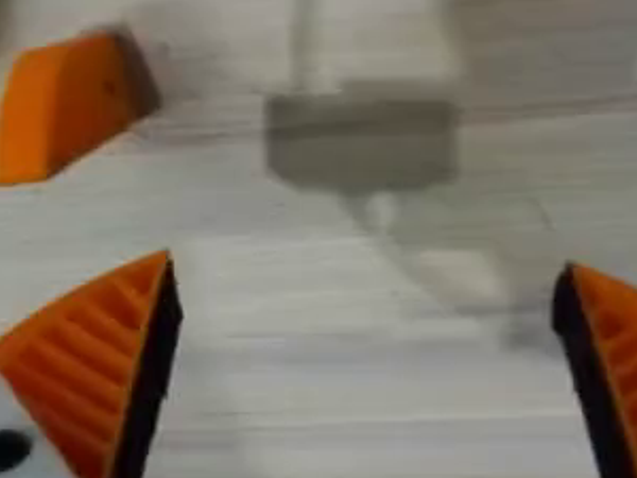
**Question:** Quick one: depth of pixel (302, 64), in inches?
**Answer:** 12.7 inches

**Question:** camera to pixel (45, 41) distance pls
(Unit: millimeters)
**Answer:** 336 millimeters

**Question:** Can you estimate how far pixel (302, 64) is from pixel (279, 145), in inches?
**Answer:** 1.4 inches

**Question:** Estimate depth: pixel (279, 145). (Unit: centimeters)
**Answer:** 33.8 centimeters

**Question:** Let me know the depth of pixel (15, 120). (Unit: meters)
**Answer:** 0.270 meters

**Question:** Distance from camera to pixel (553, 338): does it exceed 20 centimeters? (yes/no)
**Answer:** yes

